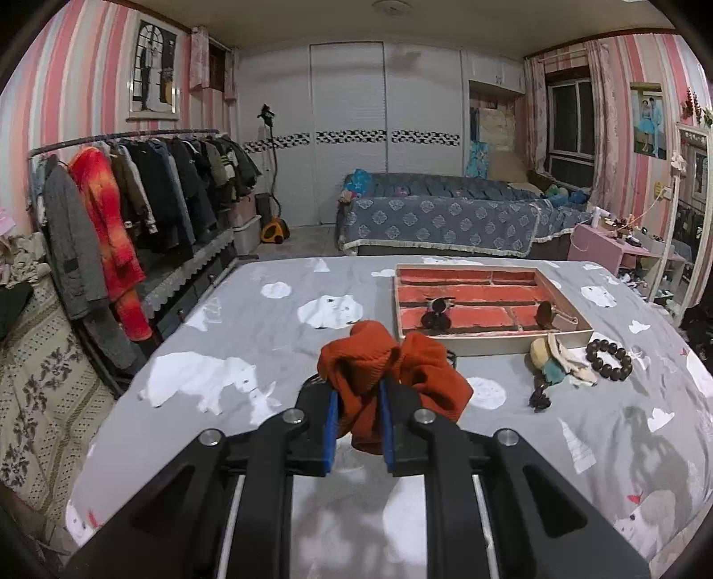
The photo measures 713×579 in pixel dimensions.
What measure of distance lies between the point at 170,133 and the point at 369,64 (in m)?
2.530

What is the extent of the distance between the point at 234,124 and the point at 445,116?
9.027 ft

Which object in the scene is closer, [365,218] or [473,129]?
[365,218]

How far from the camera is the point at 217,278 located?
2.155 m

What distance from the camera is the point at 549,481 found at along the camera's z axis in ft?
0.131

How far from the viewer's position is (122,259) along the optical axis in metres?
0.811

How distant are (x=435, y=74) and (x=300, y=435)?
3.885 m

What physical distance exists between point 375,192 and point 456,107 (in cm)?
179.0

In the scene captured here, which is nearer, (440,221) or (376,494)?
(376,494)

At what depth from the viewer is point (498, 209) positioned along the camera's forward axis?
1507 mm

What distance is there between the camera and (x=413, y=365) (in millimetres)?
109

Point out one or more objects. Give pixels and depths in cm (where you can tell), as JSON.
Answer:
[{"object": "dark wooden bead bracelet", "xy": [608, 359]}, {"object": "clothes rack", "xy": [134, 205], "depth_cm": 93.9}, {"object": "watch", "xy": [551, 314], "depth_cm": 36.8}, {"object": "orange scrunchie", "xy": [395, 371]}]

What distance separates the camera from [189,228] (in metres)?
1.490

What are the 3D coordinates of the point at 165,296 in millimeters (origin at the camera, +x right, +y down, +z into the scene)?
(-1197, 27, 1410)

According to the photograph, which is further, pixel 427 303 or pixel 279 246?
pixel 279 246

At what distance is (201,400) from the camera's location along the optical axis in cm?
28.9

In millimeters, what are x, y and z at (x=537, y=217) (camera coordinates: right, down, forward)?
(1218, -508, 1511)

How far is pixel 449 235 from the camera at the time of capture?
1.586m
